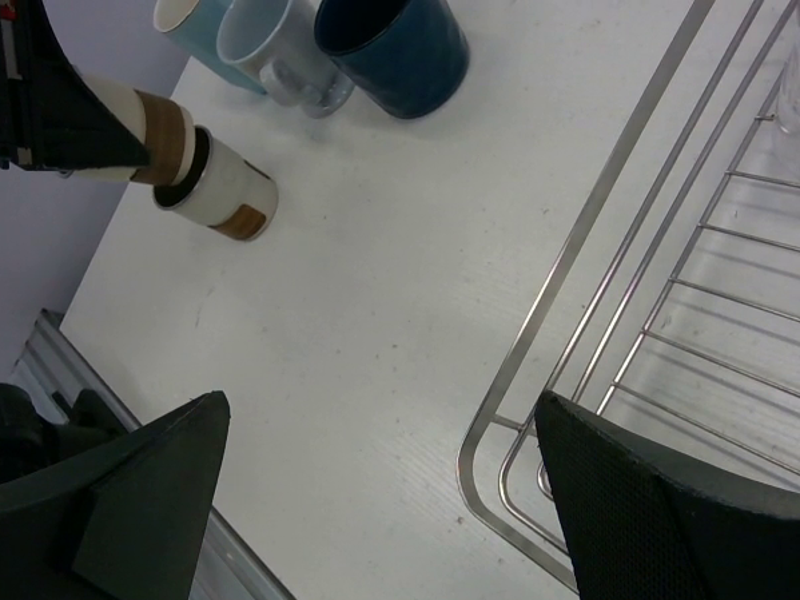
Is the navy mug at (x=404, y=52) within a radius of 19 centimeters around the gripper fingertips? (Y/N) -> N.
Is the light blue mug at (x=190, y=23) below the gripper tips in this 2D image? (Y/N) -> N.
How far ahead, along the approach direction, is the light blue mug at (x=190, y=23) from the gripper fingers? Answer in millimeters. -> Approximately 404 millimeters.
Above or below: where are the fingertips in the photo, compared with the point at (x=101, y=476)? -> Above.
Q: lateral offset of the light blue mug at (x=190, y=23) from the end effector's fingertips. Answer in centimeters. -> 16.5 centimeters to the left.
